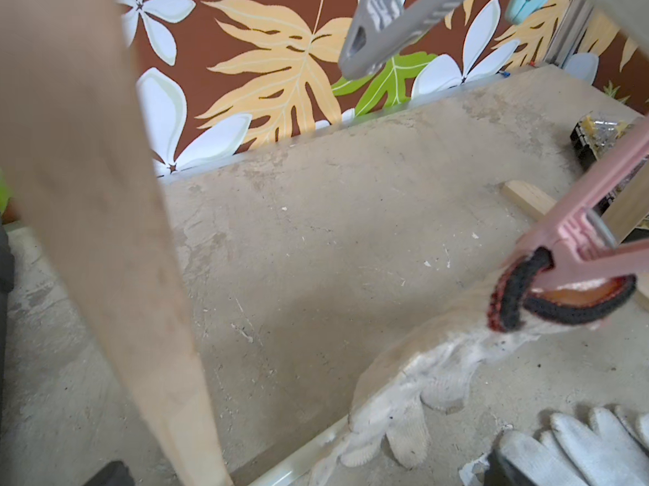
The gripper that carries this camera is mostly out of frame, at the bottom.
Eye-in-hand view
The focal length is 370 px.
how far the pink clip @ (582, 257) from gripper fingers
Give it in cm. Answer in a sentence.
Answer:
The distance from the fingertips to the pink clip @ (582, 257) is 9.5cm.
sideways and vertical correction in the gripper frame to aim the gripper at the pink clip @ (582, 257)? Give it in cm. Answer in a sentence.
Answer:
The sideways and vertical offset from the gripper's axis to the pink clip @ (582, 257) is 7.8cm to the right and 4.3cm up.
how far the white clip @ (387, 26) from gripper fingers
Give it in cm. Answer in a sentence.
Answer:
The distance from the fingertips to the white clip @ (387, 26) is 14.0cm.
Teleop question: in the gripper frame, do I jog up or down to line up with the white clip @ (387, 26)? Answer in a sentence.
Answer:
For pointing at the white clip @ (387, 26), the required vertical shift in the tool frame is up.
